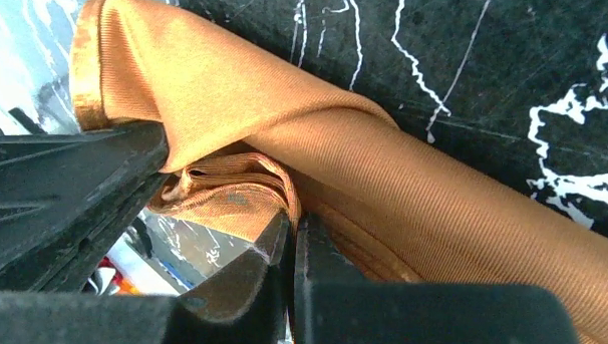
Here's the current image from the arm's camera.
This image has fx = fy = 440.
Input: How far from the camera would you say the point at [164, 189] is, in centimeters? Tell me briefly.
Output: The camera is 14.6 centimeters from the point at [164, 189].
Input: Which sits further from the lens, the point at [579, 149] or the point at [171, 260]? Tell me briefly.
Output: It's the point at [171, 260].
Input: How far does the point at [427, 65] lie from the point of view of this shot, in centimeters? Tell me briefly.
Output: Depth: 9.2 centimeters.
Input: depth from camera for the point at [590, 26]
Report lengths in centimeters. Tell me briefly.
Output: Approximately 6.8 centimeters.
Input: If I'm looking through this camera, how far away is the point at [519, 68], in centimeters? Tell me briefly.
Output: I'd say 7.9 centimeters.
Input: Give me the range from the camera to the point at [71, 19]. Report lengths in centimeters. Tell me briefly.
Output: The camera is 20.2 centimeters from the point at [71, 19].
